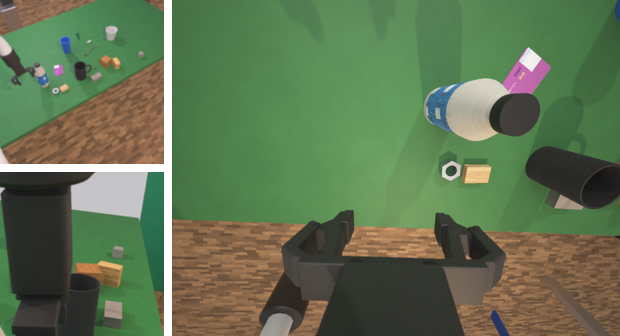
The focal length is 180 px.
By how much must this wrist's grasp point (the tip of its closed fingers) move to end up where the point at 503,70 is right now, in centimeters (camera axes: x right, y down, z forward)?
(16.6, -19.1, 14.1)

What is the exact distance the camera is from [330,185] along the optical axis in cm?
32.0

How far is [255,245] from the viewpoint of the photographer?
140.7cm

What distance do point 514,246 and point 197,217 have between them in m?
2.057

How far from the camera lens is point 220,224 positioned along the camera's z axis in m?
1.318

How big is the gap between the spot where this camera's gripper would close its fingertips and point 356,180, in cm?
19.6

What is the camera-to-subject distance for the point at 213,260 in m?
1.421

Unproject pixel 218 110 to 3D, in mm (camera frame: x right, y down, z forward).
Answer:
(-257, -83, 264)

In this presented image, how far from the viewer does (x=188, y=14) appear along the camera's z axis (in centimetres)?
22.5

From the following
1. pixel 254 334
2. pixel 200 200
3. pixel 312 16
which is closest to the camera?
pixel 312 16

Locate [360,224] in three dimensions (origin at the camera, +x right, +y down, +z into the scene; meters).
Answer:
(-0.068, 0.111, 0.354)

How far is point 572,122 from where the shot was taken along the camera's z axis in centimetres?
32.0

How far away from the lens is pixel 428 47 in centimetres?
26.0

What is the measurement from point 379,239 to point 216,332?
5.960 feet

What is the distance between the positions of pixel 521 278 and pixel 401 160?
2248mm

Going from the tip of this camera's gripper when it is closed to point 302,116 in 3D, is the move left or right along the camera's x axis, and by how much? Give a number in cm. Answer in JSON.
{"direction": "left", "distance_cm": 14.0}

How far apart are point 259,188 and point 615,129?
641 mm

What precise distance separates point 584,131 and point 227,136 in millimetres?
597

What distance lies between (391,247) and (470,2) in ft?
5.159

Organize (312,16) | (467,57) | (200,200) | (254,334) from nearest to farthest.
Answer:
(312,16) → (467,57) → (200,200) → (254,334)

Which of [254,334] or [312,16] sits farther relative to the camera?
[254,334]

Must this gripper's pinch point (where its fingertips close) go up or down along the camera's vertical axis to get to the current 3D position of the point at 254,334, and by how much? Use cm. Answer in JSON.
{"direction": "down", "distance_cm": 157.4}

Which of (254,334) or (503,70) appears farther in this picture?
(254,334)

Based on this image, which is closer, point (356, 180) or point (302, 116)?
point (302, 116)

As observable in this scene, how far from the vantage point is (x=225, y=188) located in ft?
1.001

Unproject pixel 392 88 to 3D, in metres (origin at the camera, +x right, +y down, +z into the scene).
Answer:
(-0.005, -0.120, 0.274)

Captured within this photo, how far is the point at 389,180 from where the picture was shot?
0.327 meters
